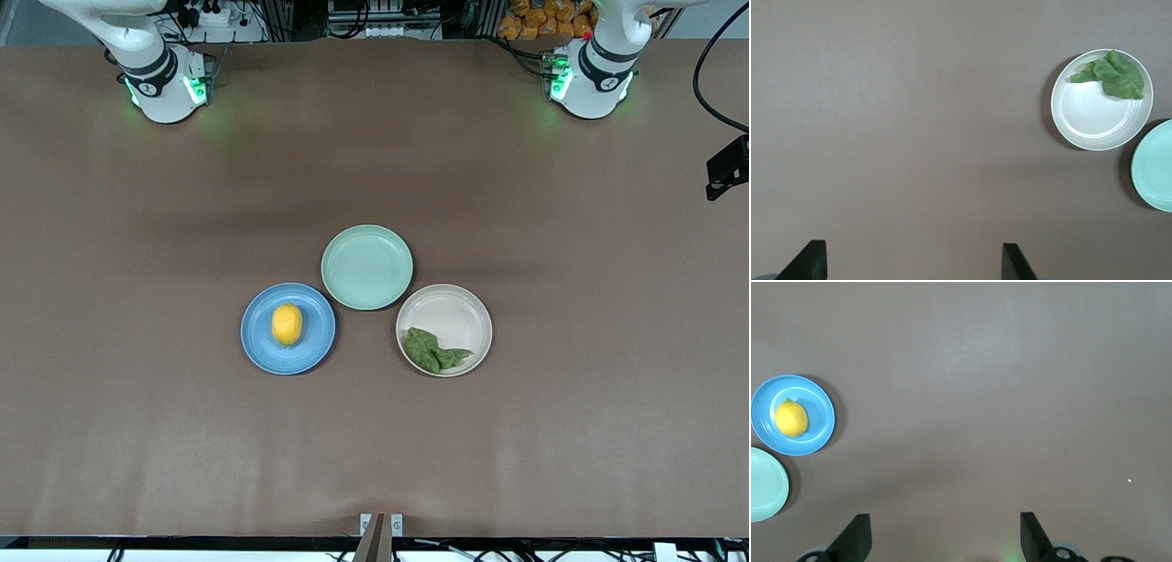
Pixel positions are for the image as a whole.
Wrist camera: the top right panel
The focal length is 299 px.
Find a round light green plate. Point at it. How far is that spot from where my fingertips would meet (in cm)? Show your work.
Where the fingertips would meet: at (914, 257), depth ≈ 16.4 cm
Round light green plate: at (1158, 166), depth ≈ 61.0 cm
Forward = object depth − fingertip depth = 61.0 − 16.4 = 44.6 cm
Right of the fingertips ≈ 47.4 cm
Down from the fingertips ≈ -1.7 cm
Distance = √(forward² + right² + down²) = √(44.6² + 47.4² + (-1.7)²) = 65.1 cm
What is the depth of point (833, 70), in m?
0.607
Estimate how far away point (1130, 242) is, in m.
0.645
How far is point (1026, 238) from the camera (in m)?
0.649
